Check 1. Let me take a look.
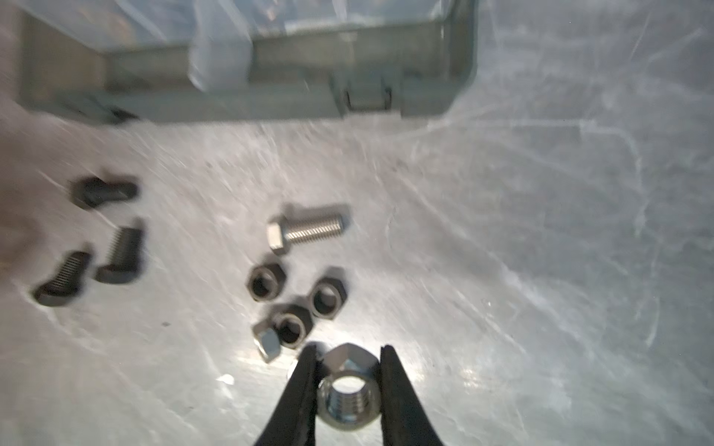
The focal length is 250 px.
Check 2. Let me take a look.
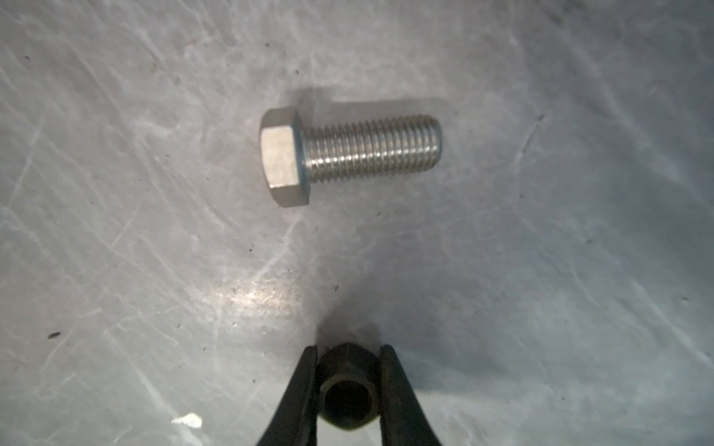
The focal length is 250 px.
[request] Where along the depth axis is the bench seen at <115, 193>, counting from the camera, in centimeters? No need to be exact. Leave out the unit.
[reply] 9
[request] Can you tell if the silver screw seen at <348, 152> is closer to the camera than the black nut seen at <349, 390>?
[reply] Yes
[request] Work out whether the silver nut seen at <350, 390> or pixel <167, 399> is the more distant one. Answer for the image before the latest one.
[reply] pixel <167, 399>
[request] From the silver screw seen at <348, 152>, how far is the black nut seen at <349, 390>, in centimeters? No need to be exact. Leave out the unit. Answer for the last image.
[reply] 8
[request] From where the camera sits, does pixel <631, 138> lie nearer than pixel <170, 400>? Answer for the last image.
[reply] Yes
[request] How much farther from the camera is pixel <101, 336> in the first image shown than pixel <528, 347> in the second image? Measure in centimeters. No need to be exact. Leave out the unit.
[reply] 12
